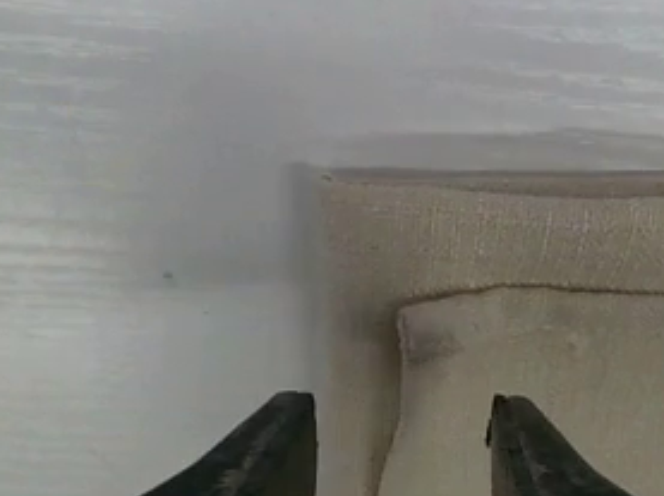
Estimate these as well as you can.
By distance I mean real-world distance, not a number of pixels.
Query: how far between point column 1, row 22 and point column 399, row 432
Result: 10.1 cm
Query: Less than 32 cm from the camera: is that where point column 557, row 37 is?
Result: yes
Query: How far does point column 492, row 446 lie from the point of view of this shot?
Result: 17.3 cm
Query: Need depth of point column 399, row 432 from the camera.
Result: 18.5 cm
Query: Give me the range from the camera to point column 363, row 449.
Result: 18.8 cm
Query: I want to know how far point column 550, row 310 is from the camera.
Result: 17.7 cm
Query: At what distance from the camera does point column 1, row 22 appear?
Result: 15.7 cm
